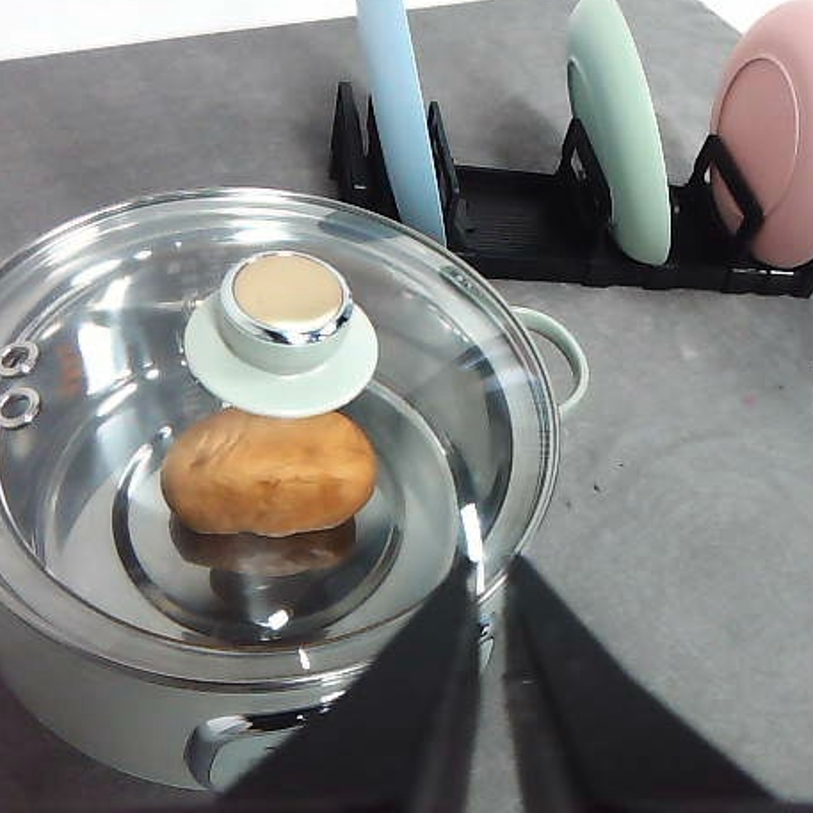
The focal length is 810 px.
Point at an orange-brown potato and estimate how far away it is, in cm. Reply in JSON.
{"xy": [267, 472], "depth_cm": 35.4}
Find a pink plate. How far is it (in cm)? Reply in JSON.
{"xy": [792, 128], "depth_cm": 57.6}
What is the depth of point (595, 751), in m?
0.07
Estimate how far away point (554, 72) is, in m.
0.85
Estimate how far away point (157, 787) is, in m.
0.35
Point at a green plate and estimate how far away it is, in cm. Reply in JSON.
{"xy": [619, 121], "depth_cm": 54.1}
